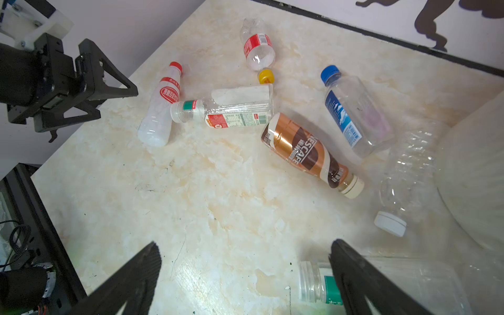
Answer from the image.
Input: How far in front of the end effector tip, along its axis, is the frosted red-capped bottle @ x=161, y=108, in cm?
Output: The frosted red-capped bottle @ x=161, y=108 is 29.0 centimeters ahead.
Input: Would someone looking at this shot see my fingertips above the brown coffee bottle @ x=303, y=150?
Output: No.
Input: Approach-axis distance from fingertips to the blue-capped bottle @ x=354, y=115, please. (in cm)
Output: Approx. 20.5 centimeters.
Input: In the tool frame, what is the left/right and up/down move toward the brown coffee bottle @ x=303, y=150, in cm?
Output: It's 8.4 centimeters right and 2.8 centimeters down.
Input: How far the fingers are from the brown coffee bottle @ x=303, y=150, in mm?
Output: I estimate 195 millimeters.
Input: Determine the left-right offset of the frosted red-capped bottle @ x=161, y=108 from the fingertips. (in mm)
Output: 172 millimeters left, approximately.
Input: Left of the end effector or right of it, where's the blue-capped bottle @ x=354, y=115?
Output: It's right for the blue-capped bottle @ x=354, y=115.
